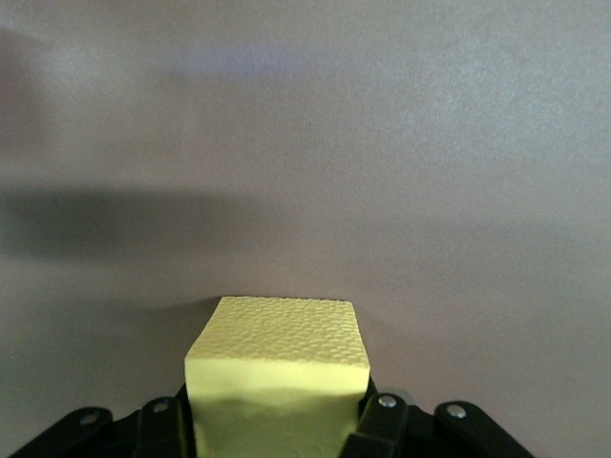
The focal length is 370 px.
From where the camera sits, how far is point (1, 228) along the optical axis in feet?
0.546

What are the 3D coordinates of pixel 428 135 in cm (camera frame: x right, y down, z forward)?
(5.2, -4.2, 16.1)

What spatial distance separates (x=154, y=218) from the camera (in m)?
0.166

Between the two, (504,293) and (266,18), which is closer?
(266,18)

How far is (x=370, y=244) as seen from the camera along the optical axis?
0.170 m

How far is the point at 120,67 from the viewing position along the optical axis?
15.4 cm

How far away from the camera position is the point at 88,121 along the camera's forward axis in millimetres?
158

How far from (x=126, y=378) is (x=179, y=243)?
75mm

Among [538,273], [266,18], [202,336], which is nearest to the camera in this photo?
[202,336]

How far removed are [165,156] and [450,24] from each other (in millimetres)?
133

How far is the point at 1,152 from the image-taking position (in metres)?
0.160

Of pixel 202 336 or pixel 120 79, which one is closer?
pixel 202 336

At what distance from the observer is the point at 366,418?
10.4 centimetres

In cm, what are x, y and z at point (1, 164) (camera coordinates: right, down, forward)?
(-13.5, -2.9, 16.1)

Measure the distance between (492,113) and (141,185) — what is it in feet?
0.514

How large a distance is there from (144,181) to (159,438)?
10.8 cm

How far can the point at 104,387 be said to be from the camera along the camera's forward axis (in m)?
0.182

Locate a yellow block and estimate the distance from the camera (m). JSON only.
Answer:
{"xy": [277, 368], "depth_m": 0.113}
